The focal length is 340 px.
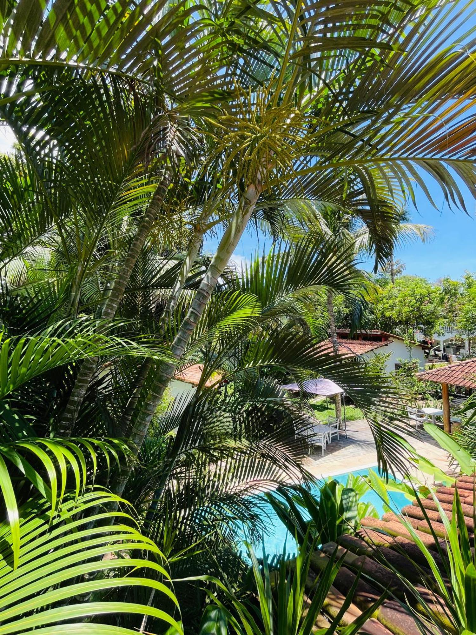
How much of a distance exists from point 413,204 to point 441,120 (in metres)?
0.35

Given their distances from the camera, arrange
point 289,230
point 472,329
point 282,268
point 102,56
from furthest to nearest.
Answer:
1. point 472,329
2. point 289,230
3. point 282,268
4. point 102,56

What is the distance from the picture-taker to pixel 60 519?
896 millimetres

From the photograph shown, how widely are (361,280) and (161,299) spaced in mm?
1748

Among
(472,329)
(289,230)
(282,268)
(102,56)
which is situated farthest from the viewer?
(472,329)

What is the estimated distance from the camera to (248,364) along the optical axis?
2.34 metres

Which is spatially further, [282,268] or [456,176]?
[282,268]

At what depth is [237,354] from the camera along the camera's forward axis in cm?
251

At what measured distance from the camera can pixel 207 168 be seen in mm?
1680

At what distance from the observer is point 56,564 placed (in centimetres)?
75

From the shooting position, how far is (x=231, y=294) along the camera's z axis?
7.55 ft

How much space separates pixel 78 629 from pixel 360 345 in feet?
48.6

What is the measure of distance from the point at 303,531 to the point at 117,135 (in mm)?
2860

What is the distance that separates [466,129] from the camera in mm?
1450

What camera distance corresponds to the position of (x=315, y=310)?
4016 millimetres

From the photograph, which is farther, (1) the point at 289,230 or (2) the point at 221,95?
(1) the point at 289,230

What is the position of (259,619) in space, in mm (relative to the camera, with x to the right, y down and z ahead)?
(109, 1542, 1747)

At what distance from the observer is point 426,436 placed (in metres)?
10.5

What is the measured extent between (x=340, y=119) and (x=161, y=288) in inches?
60.7

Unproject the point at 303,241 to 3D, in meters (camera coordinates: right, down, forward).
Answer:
(0.50, -0.58, 2.62)

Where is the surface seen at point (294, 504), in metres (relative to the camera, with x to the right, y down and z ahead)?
(0.42, 1.40, 2.57)

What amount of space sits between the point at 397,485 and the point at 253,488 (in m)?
2.21

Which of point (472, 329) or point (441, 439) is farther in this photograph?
point (472, 329)
